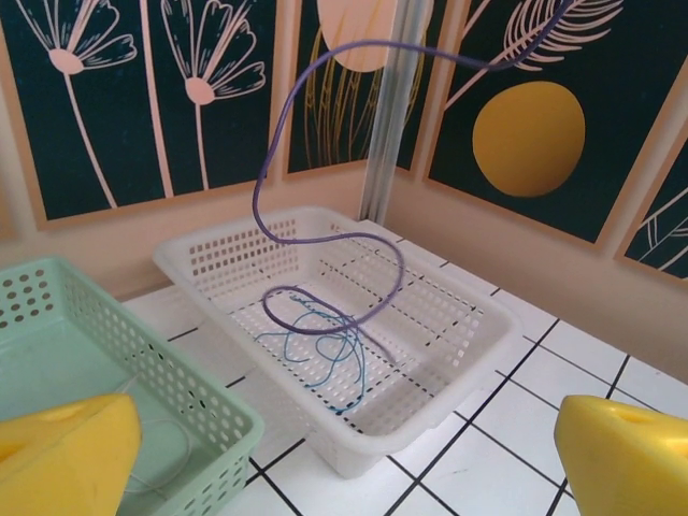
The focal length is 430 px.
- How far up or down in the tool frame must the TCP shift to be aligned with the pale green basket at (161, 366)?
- Down: 18.7 centimetres
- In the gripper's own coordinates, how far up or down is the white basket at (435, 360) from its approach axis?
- Down: 26.6 centimetres
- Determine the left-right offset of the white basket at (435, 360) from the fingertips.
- Right: 11.1 centimetres
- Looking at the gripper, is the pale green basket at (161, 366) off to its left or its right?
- Left
